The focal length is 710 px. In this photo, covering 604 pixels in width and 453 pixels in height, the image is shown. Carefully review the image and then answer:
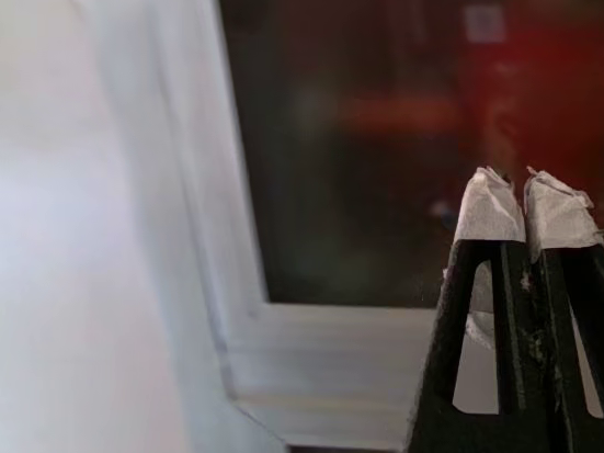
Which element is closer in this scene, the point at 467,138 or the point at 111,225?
the point at 467,138

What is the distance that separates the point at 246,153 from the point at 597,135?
0.196 m

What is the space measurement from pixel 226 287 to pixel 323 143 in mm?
114

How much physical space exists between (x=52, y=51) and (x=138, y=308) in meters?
0.260

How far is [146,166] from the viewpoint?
433 mm

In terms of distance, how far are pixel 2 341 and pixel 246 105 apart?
21.88 inches

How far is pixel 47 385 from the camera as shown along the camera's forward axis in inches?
33.74

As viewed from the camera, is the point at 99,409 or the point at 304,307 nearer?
the point at 304,307

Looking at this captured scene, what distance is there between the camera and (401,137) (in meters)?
0.390

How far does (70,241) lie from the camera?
2.486 ft

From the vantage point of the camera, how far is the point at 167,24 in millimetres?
394

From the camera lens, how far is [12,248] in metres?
0.781

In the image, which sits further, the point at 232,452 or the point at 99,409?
the point at 99,409

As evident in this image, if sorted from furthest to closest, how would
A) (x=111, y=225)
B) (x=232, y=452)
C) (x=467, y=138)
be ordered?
(x=111, y=225), (x=232, y=452), (x=467, y=138)

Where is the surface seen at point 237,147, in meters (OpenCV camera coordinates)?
(-0.034, -0.044, 0.416)

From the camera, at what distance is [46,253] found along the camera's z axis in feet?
2.535

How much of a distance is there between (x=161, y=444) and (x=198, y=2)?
59.9 centimetres

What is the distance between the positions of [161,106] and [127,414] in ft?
1.719

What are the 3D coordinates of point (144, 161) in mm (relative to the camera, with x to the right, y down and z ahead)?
(-86, -37, 432)

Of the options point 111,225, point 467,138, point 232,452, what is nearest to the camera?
point 467,138

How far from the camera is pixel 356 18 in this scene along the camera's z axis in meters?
0.372

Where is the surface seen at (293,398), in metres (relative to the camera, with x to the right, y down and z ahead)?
(-0.004, 0.112, 0.475)

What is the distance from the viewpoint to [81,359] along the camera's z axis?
0.827 meters
